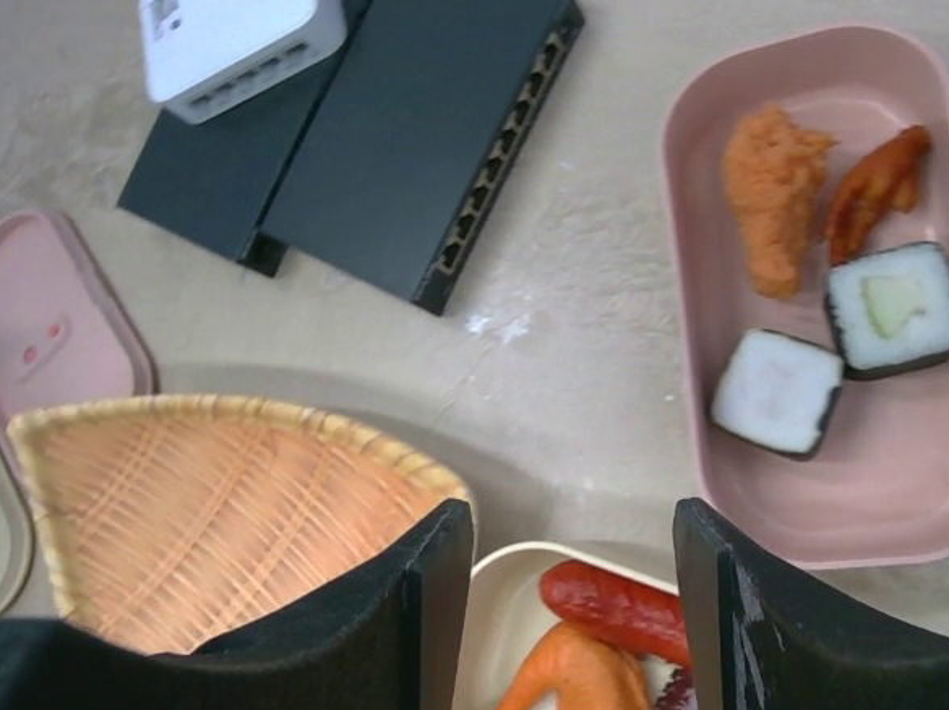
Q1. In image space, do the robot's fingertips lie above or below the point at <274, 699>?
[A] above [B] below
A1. A

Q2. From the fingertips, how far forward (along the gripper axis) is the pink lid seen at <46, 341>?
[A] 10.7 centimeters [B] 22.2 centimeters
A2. B

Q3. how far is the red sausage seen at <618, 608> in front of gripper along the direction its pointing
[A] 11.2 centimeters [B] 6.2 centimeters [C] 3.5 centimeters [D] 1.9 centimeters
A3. C

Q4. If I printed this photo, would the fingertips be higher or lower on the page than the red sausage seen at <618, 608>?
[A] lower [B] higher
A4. B

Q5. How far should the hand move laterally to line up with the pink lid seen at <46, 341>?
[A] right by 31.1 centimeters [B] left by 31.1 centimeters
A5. B

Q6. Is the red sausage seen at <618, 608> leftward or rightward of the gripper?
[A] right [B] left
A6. A

